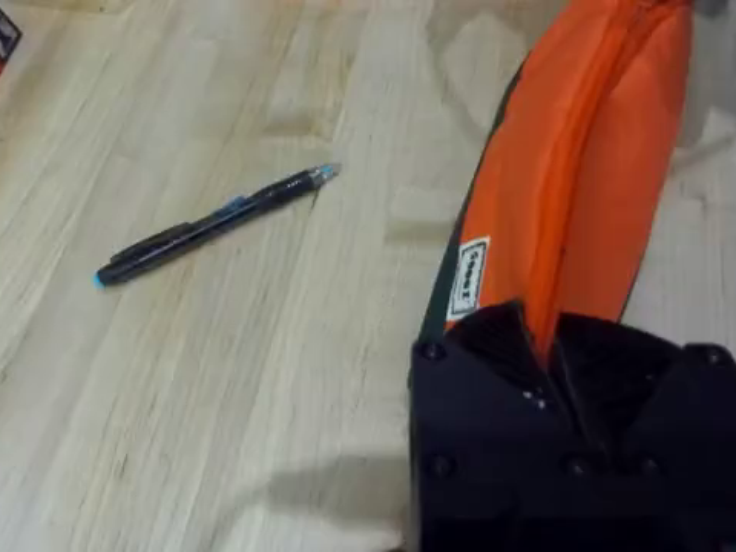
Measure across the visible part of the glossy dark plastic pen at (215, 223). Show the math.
Actual size: about 14.7 cm
Edges: (95, 278), (339, 167)
Apparent size = sqrt((339 - 95)^2 + (278 - 167)^2) = 268 px
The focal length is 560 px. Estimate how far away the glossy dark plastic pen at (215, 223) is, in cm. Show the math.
Depth = focal length * actual size / apparent size = 560 * 14.7 / 268 = 30.7 cm
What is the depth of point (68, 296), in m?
0.307
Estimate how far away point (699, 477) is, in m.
0.107
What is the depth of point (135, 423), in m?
0.274
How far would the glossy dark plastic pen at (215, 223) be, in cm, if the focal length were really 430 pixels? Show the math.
Depth = focal length * actual size / apparent size = 430 * 14.7 / 268 = 23.6 cm
